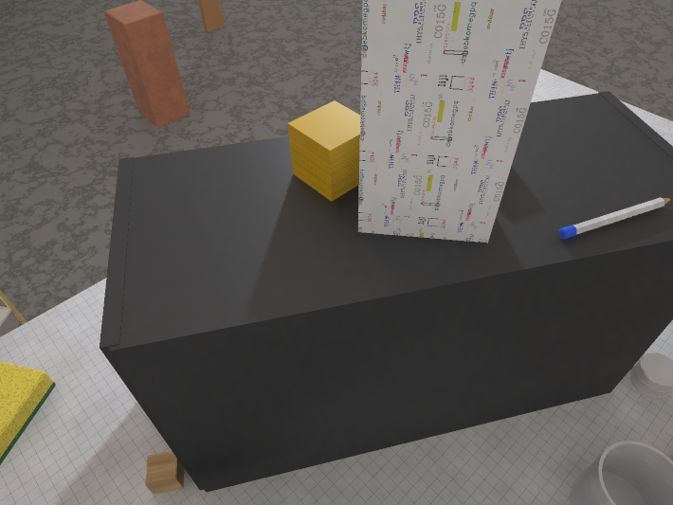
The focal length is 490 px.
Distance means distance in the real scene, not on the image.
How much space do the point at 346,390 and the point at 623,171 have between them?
305 millimetres

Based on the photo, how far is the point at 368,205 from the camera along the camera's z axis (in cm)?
35.5

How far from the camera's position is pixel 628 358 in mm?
515

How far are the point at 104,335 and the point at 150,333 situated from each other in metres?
0.028

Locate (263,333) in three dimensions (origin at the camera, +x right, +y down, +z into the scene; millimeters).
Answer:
(-50, 55, 334)

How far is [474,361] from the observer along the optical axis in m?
0.436

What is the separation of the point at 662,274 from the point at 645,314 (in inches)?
2.46

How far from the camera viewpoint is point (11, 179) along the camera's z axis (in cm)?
225.8

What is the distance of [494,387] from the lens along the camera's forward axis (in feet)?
1.600

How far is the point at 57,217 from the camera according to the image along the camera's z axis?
6.828 feet

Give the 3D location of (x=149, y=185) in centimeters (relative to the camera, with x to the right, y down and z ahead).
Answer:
(-15.7, -5.6, 42.0)

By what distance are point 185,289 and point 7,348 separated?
447mm

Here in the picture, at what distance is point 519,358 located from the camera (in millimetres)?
454

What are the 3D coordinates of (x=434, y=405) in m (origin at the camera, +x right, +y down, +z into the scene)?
(0.098, 0.154, 0.488)

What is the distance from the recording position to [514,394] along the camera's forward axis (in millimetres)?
514

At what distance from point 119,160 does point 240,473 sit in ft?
1.063

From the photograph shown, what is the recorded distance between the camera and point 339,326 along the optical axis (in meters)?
0.348
